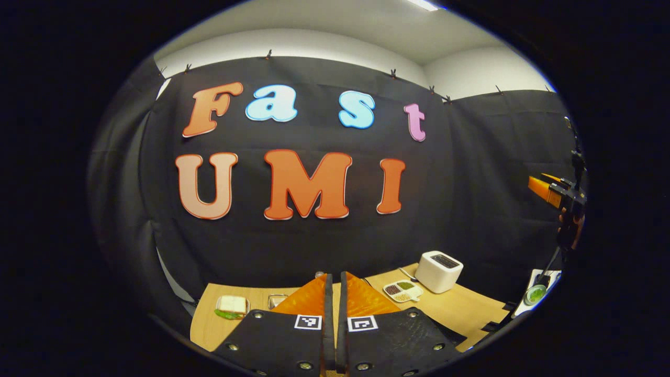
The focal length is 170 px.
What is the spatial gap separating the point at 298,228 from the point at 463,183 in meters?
0.999

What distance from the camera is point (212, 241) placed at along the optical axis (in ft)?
1.757

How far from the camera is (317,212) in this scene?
654mm

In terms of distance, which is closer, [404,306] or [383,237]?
[404,306]

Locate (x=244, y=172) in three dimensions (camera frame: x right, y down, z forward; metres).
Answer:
(-0.332, -0.082, 0.553)

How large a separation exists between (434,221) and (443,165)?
39.7 cm

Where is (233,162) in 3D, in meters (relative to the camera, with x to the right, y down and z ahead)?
(-0.375, -0.125, 0.535)

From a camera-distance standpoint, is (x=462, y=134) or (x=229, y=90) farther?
(x=462, y=134)

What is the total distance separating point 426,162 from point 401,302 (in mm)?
790

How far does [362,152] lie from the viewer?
2.243ft

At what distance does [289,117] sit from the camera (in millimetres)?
581

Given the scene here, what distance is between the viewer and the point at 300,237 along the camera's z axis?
0.649 meters

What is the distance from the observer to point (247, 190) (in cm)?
56.5

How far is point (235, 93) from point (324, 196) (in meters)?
0.641

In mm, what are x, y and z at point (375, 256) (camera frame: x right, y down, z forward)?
(206, 364, 764)

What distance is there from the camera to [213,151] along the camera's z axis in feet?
1.652

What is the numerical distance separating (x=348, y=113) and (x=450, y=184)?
81.0 centimetres

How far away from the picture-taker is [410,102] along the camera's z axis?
754 millimetres

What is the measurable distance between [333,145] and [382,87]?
48.0 cm

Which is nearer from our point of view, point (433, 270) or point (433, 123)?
point (433, 270)

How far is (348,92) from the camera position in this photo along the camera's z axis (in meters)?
0.640
